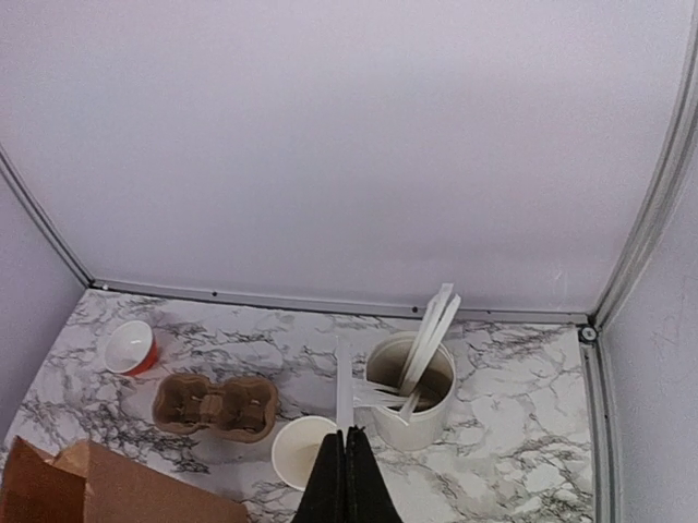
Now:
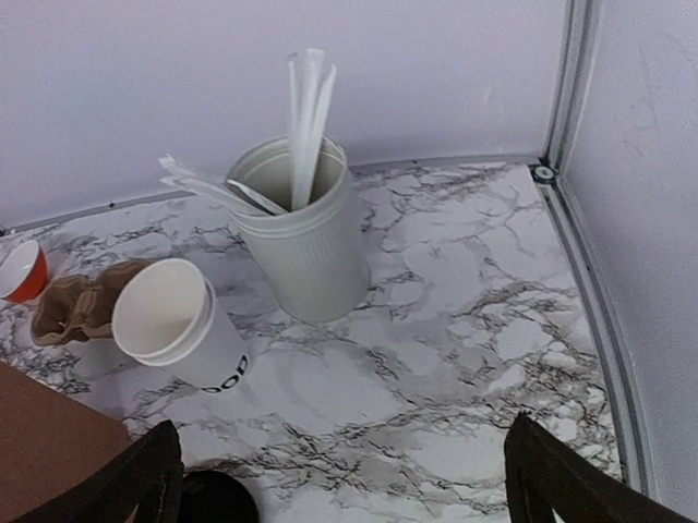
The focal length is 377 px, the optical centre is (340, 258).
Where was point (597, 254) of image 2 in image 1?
[615, 407]
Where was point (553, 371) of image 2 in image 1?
[560, 503]
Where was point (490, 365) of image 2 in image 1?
[519, 495]
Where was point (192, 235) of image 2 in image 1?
[302, 354]
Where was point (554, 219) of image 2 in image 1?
[588, 378]
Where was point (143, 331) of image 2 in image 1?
[288, 459]
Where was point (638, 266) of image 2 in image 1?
[640, 431]
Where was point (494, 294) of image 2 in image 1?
[531, 443]
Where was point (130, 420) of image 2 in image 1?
[249, 502]
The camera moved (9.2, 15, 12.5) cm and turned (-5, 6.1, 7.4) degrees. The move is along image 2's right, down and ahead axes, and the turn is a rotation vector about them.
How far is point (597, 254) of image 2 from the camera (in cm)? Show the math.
Same point in image 1: (615, 407)
Lens distortion: too large to triangulate
Estimated depth ≈ 40.9 cm
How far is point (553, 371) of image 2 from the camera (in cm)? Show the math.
Same point in image 1: (560, 503)
Lens distortion: too large to triangulate
Estimated depth ≈ 29.8 cm
